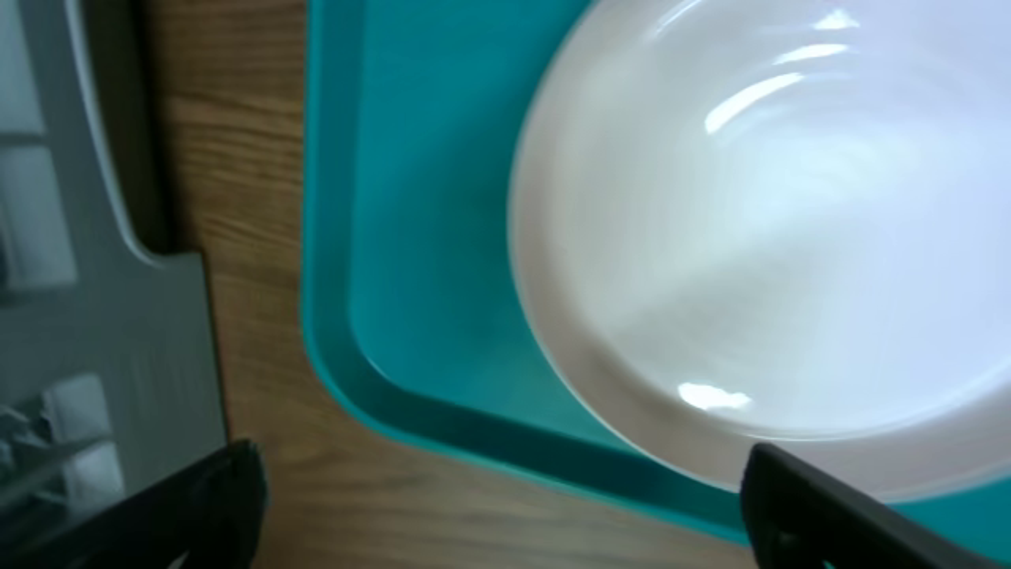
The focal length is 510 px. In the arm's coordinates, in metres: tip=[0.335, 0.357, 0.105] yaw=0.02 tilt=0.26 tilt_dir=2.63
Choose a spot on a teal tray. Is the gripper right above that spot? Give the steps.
Teal tray: pixel (427, 65)
Spot straight below the gripper: (564, 298)
Error right in the picture ≈ -0.054 m
Error up in the picture ≈ 0.082 m
Picture right, in the arm's axes = (cos(yaw), sin(yaw)) = (cos(0.02), sin(0.02)) = (1.000, 0.020)
Picture up, in the arm's axes = (-sin(yaw), cos(yaw)) = (-0.020, 1.000)
Move = error right × picture right + error up × picture up = -0.054 × (1.000, 0.020) + 0.082 × (-0.020, 1.000) = (-0.056, 0.081) m
New position = tip + move = (0.335, 0.357) + (-0.056, 0.081) = (0.279, 0.438) m
Distance to move = √((-0.056)² + 0.081²) = 0.098 m
Lined up (within 0.02 m)? 0.098 ≥ 0.02, so no
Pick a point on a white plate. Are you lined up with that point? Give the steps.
White plate: pixel (760, 207)
Spot straight below the gripper: (564, 298)
Error right in the picture ≈ 0.063 m
Error up in the picture ≈ 0.036 m
Picture right, in the arm's axes = (cos(yaw), sin(yaw)) = (cos(0.02), sin(0.02)) = (1.000, 0.020)
Picture up, in the arm's axes = (-sin(yaw), cos(yaw)) = (-0.020, 1.000)
Move = error right × picture right + error up × picture up = 0.063 × (1.000, 0.020) + 0.036 × (-0.020, 1.000) = (0.062, 0.037) m
New position = tip + move = (0.335, 0.357) + (0.062, 0.037) = (0.397, 0.394) m
Distance to move = √(0.062² + 0.037²) = 0.072 m
Lined up (within 0.02 m)? 0.072 ≥ 0.02, so no
